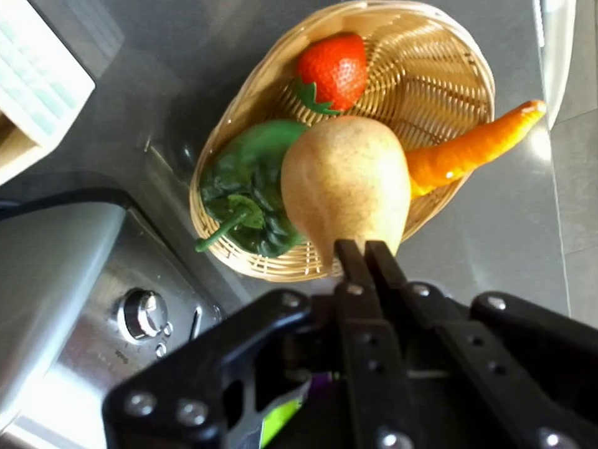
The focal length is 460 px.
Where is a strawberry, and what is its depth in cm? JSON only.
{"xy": [337, 69], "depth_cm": 26.2}
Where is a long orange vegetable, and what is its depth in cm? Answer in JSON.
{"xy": [471, 152], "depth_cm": 25.3}
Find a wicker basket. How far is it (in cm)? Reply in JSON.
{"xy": [423, 82], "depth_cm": 30.6}
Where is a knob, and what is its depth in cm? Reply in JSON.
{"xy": [143, 313], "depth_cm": 32.7}
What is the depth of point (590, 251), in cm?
172.9
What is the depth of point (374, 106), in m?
0.326
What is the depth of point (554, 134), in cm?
137.4
